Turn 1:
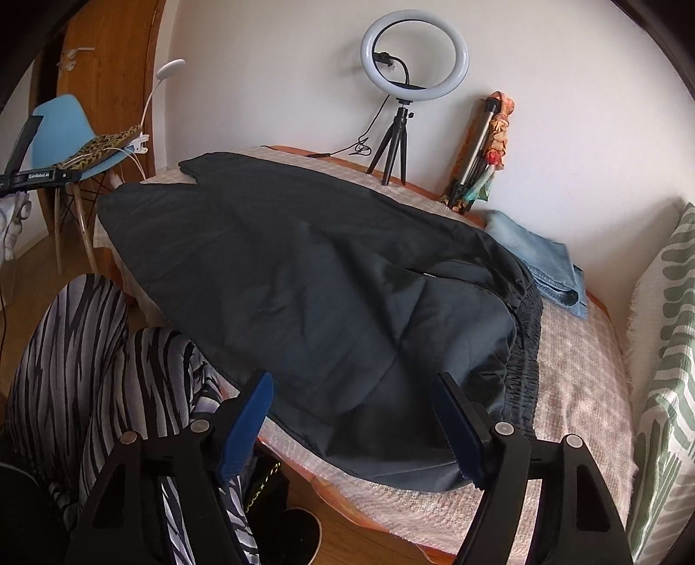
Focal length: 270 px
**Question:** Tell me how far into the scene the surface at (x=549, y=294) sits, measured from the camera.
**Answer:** 373 millimetres.

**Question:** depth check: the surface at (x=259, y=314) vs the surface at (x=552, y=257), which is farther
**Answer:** The surface at (x=552, y=257).

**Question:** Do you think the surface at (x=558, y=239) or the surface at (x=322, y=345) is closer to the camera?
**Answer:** The surface at (x=322, y=345).

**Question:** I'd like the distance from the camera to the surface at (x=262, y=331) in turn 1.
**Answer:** 226 millimetres.

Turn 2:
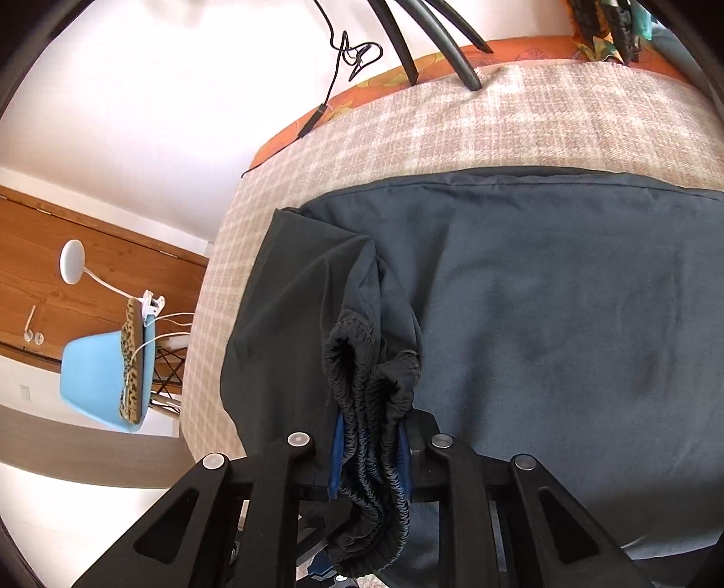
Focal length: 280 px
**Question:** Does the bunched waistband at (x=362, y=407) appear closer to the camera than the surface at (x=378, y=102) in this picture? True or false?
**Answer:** True.

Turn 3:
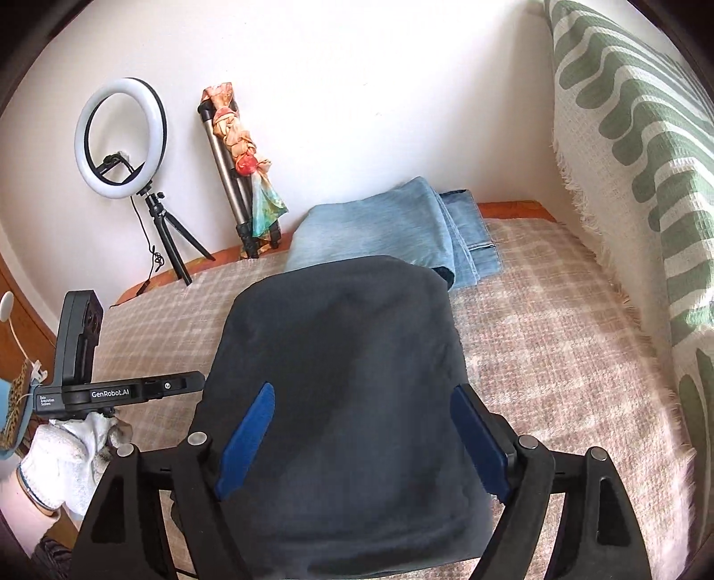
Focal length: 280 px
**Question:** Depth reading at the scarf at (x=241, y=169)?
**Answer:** 350 millimetres.

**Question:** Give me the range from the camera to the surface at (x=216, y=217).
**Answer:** 489 millimetres.

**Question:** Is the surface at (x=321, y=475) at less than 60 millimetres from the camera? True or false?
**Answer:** False.

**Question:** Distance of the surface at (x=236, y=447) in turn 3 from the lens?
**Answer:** 70 millimetres.

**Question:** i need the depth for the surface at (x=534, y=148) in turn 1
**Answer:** 429 millimetres.

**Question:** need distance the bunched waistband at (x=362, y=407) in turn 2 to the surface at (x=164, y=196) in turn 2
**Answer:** 1205 millimetres.

